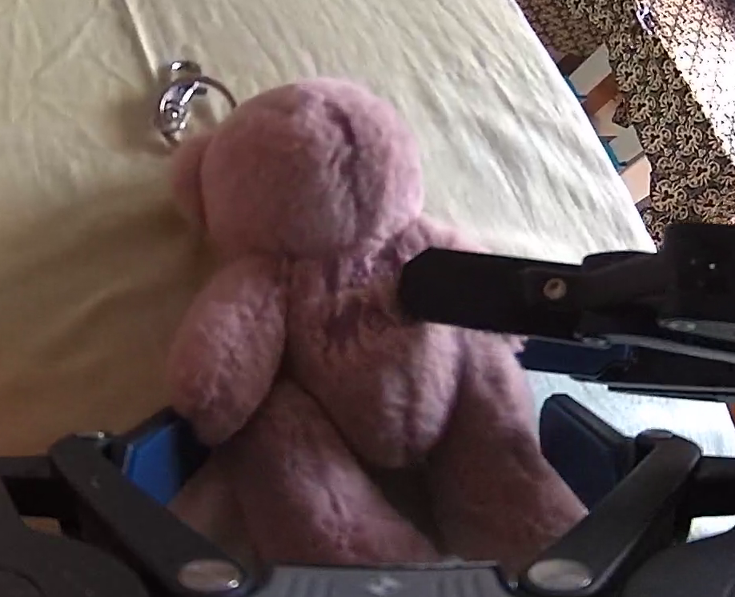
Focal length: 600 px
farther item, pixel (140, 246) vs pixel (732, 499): pixel (140, 246)
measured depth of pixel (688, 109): 62.5 cm
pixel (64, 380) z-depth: 14.3 cm
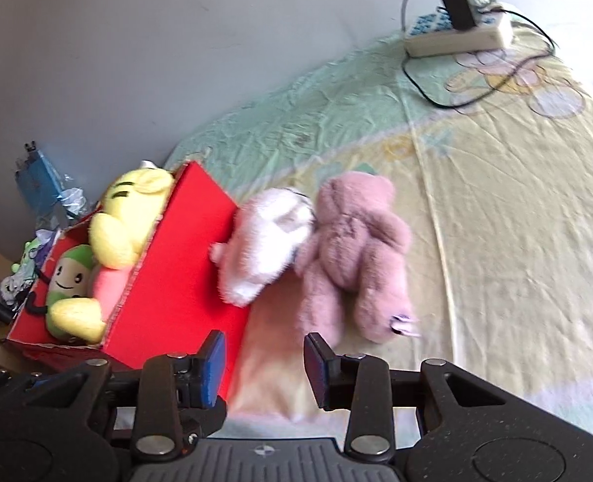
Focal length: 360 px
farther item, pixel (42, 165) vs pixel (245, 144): pixel (42, 165)
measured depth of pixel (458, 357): 21.4 cm
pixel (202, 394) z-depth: 9.4 cm
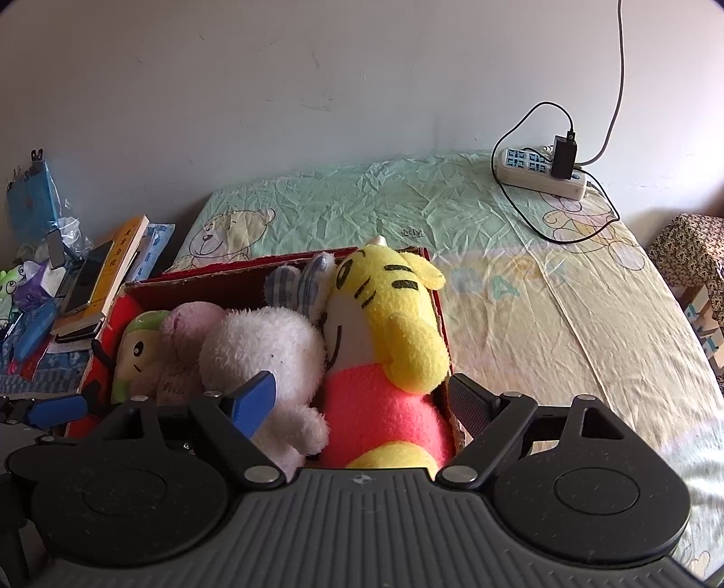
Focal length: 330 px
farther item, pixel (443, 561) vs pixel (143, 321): pixel (143, 321)
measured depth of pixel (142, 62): 41.5 cm
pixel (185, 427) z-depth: 8.0 cm
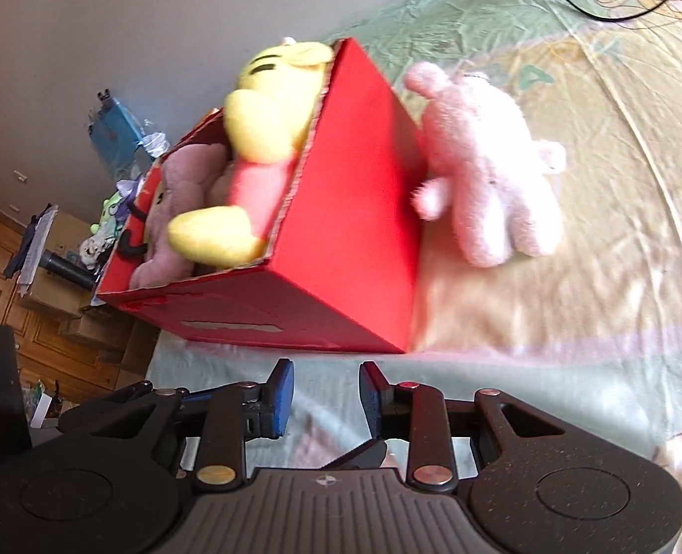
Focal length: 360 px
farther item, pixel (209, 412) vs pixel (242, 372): pixel (242, 372)
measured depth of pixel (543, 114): 24.7 cm
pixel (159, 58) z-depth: 68.5 cm
